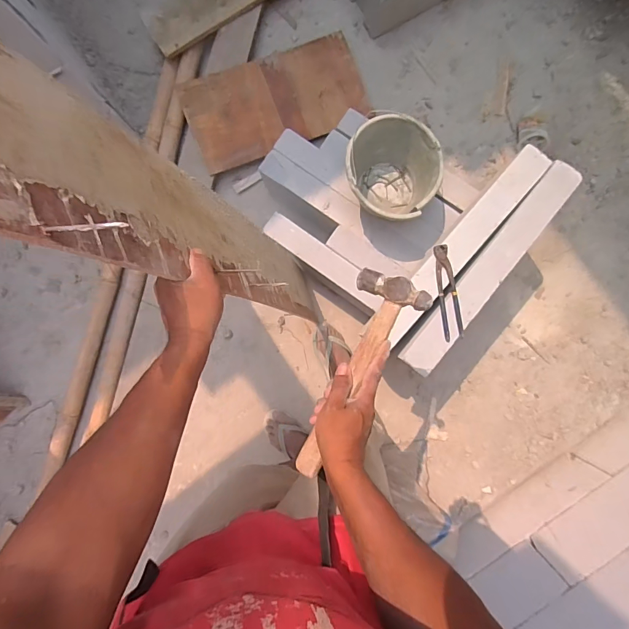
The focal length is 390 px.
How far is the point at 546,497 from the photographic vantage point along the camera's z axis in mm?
1118

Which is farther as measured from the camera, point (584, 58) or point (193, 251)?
point (584, 58)

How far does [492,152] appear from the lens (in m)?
1.32

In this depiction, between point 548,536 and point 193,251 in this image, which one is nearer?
point 193,251

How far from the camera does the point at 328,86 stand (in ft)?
4.31

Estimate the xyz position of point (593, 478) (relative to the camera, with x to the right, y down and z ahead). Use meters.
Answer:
(0.760, 0.446, 1.067)

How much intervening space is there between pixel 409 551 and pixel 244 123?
1296 mm

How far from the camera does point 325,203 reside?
113.9 cm

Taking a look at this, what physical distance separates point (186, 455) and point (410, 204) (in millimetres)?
1082

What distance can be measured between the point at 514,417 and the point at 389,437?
41.0 centimetres

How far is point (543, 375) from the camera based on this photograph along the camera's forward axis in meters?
1.28

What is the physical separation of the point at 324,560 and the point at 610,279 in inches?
51.75

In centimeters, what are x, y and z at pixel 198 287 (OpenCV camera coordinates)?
(-13.0, -3.1, 43.9)

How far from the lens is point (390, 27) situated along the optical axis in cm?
130.3

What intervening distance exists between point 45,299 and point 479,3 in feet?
5.88

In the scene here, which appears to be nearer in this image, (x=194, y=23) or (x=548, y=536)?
(x=548, y=536)

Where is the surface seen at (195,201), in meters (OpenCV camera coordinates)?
(-0.172, -0.163, 0.563)

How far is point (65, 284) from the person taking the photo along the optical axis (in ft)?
4.41

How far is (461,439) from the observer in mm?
1271

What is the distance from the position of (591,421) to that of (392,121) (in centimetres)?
110.6

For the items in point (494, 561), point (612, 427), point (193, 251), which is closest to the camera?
point (193, 251)

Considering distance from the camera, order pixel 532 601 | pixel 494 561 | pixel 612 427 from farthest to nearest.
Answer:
1. pixel 612 427
2. pixel 494 561
3. pixel 532 601

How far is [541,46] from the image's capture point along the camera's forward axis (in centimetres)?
133.4
